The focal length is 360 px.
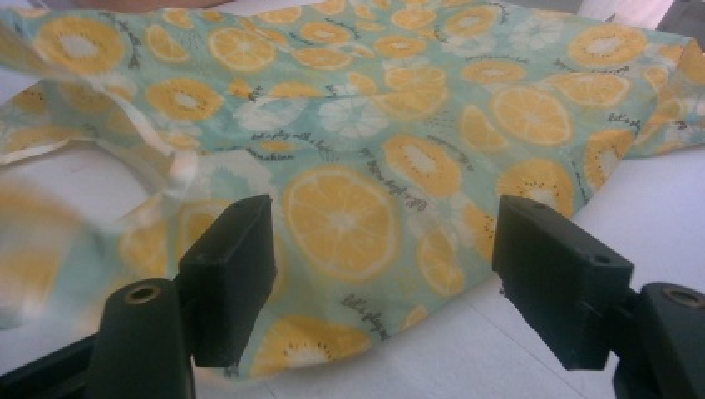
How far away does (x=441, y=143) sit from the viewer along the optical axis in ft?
0.664

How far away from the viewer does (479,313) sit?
0.176m

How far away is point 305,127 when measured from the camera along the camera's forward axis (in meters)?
0.218

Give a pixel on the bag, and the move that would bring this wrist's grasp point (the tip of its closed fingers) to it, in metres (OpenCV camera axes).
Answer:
(374, 125), offset (0.005, -0.050, 0.100)

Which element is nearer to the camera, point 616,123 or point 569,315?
point 569,315

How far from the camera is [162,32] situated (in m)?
0.263

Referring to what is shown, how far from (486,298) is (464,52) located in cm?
22.6

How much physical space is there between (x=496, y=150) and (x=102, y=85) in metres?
0.252

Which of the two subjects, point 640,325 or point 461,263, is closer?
point 640,325

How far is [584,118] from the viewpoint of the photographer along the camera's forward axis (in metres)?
0.217

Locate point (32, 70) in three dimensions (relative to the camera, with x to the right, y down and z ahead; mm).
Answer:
(-211, -85, 237)

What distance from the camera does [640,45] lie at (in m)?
0.257

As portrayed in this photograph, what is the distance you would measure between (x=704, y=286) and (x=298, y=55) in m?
0.308

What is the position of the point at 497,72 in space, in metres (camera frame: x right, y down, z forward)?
(0.112, -0.097, 0.277)

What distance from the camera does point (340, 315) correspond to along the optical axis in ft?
0.514

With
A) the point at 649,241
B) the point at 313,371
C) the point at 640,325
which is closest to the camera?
the point at 640,325

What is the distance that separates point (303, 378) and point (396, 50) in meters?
0.281

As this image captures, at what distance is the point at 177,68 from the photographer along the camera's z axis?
0.261 m
